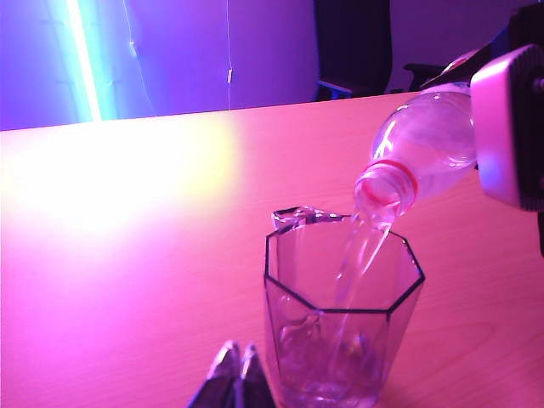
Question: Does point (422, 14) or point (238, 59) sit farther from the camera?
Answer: Point (422, 14).

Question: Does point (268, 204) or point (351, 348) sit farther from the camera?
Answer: Point (268, 204).

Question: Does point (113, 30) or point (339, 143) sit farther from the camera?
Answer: Point (113, 30).

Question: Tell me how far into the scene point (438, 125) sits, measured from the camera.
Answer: 227 mm.

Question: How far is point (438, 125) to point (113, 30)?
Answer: 1715 mm.

